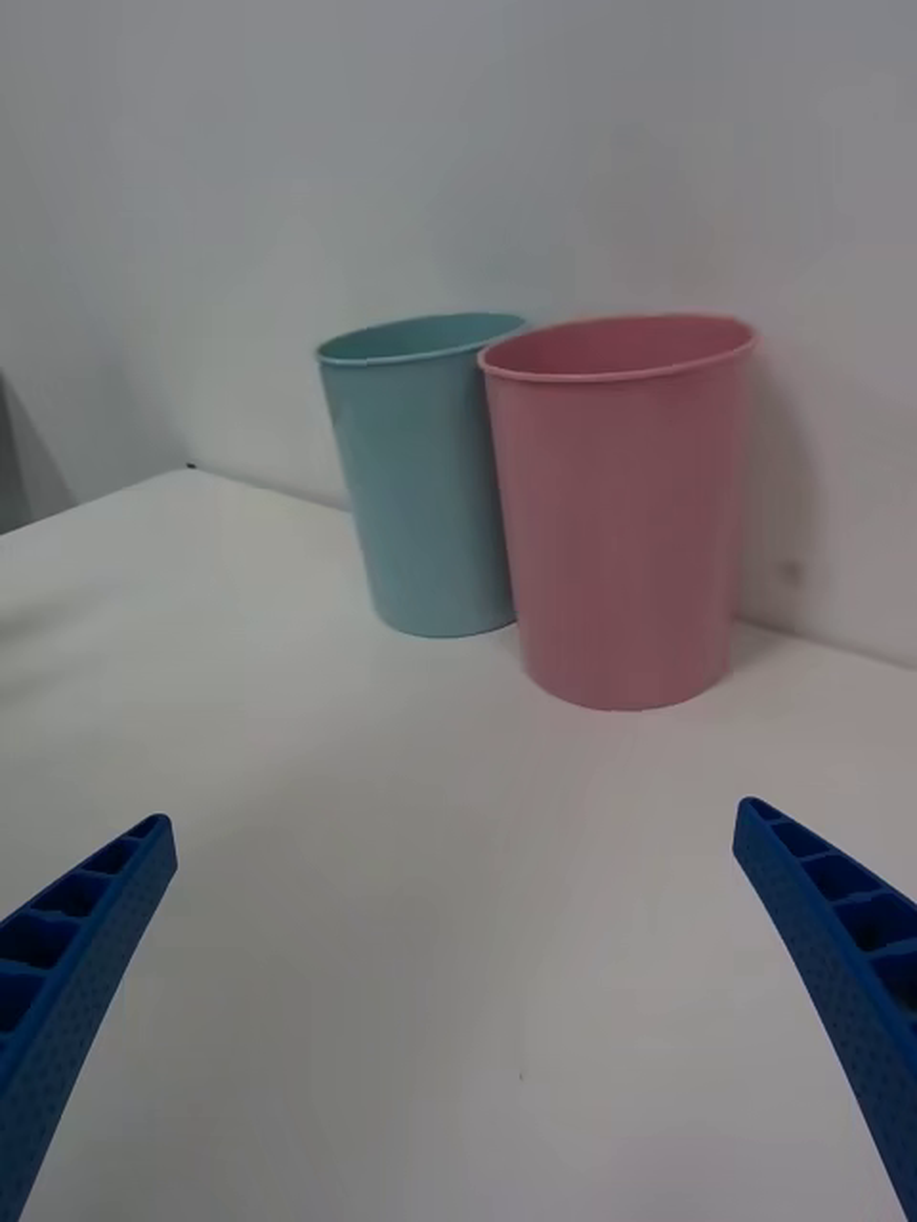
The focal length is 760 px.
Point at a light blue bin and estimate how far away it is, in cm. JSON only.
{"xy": [411, 430], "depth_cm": 52.0}
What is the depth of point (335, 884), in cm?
40.5
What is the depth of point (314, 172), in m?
0.681
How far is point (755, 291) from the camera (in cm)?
47.0
